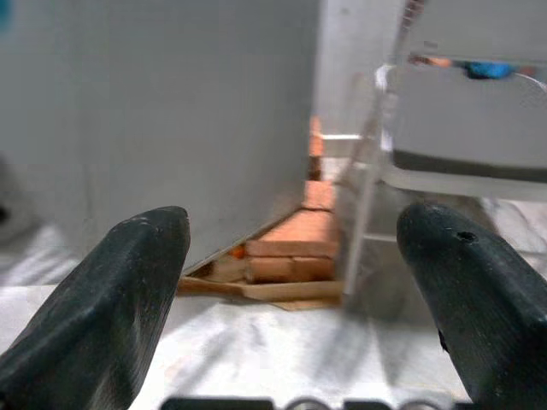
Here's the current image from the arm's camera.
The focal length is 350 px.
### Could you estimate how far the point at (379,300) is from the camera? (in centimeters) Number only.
87.4

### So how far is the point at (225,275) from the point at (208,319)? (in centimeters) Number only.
11.8

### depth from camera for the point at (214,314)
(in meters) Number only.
0.862

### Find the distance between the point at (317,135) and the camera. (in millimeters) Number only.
1007

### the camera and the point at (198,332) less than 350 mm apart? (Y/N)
N.

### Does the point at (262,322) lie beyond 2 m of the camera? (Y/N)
N.

